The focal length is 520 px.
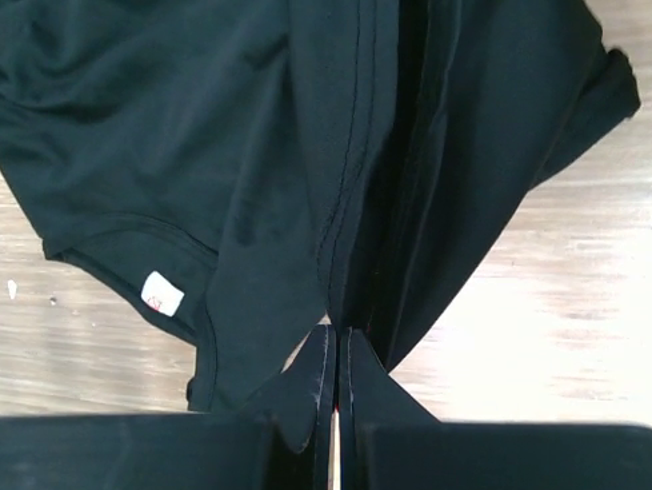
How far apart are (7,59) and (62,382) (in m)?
0.259

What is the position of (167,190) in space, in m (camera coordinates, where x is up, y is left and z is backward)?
(0.037, 0.109, -0.368)

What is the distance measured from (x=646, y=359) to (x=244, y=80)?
0.284 meters

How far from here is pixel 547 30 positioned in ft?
0.846

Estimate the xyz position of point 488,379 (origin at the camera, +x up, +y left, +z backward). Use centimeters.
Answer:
(-8.2, -9.9, -30.9)

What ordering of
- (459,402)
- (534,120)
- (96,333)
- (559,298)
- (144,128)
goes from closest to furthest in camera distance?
(534,120) < (559,298) < (459,402) < (144,128) < (96,333)

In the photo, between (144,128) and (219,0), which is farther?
(144,128)

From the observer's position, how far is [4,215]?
44.6 cm

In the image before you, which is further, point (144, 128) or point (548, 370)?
point (144, 128)

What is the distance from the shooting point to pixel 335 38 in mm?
281

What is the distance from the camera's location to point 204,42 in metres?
0.344

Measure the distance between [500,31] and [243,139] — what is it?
165mm

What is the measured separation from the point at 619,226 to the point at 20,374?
48.7cm

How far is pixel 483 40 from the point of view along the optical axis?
0.865ft

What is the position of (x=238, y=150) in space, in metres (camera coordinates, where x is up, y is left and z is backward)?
(0.061, 0.056, -0.343)

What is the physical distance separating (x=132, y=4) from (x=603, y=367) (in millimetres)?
367

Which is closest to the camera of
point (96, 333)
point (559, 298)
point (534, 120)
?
point (534, 120)

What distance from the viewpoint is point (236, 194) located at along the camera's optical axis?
0.332 metres

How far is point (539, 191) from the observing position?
0.285m

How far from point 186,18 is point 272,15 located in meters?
0.065

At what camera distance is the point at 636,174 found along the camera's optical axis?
0.872ft

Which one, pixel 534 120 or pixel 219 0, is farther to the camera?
pixel 219 0

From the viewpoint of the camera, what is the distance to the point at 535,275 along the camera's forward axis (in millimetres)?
292
